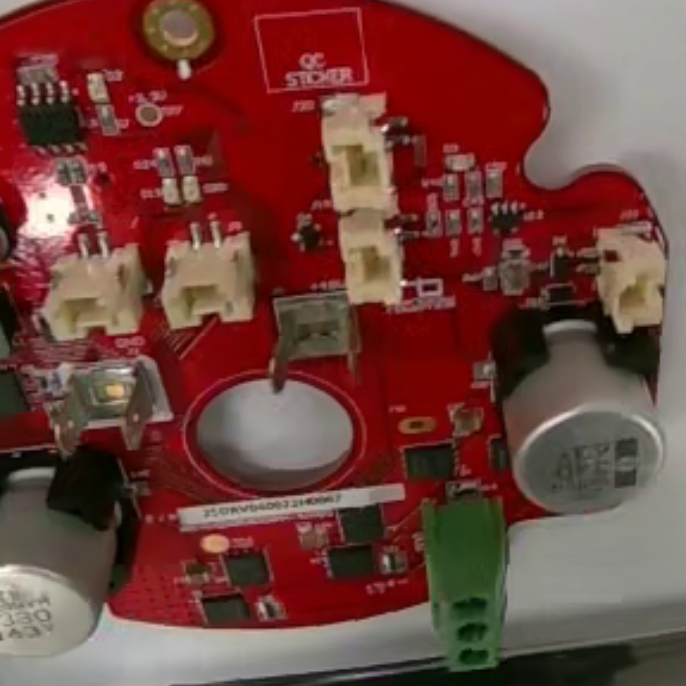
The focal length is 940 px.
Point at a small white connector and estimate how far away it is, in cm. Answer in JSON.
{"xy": [632, 279], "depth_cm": 9.8}
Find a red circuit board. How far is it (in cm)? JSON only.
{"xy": [458, 125], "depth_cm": 9.0}
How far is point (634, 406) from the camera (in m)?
0.09
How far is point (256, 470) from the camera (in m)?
0.12
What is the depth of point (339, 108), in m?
0.09
